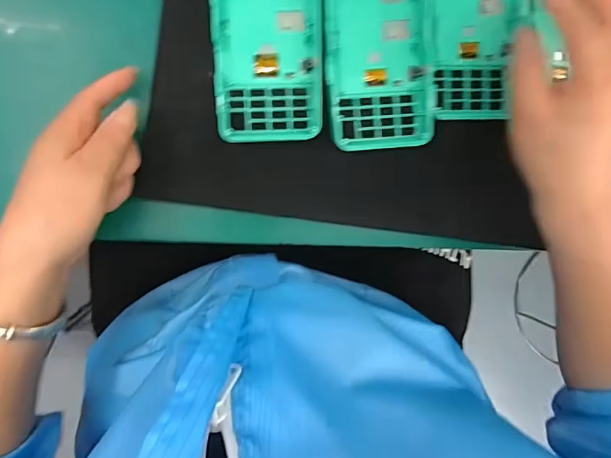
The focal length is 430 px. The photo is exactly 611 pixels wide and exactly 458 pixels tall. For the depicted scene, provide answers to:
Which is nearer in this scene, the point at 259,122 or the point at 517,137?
the point at 517,137

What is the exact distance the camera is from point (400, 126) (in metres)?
0.341

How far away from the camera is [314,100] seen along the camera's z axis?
1.036 feet

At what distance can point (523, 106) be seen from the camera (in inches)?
10.62

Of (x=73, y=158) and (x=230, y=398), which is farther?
(x=73, y=158)

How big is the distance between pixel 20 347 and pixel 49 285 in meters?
0.046

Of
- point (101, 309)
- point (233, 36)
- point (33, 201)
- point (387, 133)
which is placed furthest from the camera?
point (101, 309)

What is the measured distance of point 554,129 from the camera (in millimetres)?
262

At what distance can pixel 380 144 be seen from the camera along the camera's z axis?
328 millimetres

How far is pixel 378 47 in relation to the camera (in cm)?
32.8

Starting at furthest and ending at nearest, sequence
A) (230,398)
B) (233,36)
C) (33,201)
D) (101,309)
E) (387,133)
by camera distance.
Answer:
(101,309)
(387,133)
(233,36)
(33,201)
(230,398)

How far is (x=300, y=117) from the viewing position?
0.327m

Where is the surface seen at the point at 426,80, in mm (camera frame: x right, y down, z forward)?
(90, -113, 324)

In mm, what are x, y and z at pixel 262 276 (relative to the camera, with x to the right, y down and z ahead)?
(-38, 38, 373)

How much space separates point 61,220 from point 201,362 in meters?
0.126

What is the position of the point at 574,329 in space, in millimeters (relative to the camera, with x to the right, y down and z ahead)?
(184, 67, 323)

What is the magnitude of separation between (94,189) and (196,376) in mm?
136

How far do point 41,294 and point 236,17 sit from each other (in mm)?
231

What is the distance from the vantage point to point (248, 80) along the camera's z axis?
0.316 metres

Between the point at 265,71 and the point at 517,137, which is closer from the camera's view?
the point at 517,137

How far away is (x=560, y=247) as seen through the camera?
29.7cm

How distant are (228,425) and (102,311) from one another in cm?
29.8

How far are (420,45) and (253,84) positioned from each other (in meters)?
0.132
